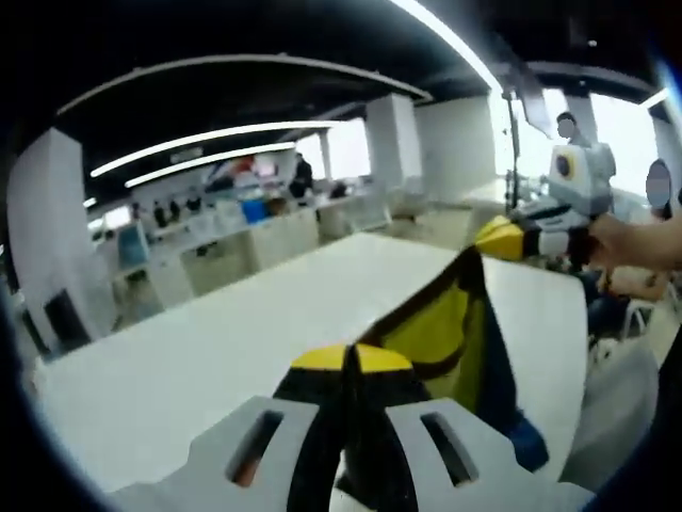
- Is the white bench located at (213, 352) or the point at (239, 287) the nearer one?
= white bench located at (213, 352)
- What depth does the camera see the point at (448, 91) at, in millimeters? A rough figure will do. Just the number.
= 3656
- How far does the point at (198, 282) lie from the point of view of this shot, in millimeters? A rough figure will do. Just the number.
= 2865
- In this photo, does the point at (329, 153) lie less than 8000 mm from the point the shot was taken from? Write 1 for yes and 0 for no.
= 1
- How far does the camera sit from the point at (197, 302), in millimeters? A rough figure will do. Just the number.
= 747
